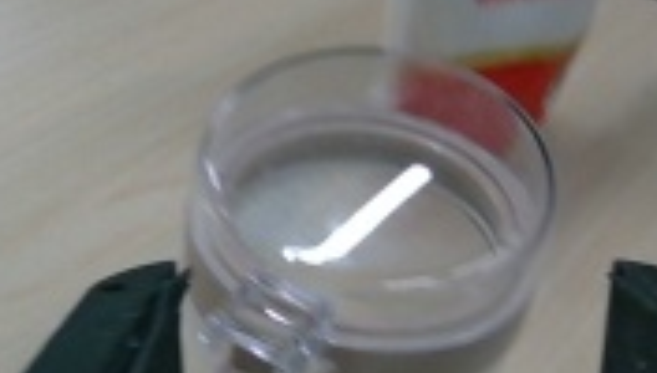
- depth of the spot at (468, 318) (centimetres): 15.8
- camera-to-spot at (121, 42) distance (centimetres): 40.2
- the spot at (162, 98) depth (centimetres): 36.9
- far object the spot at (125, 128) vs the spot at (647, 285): spot at (125, 128)
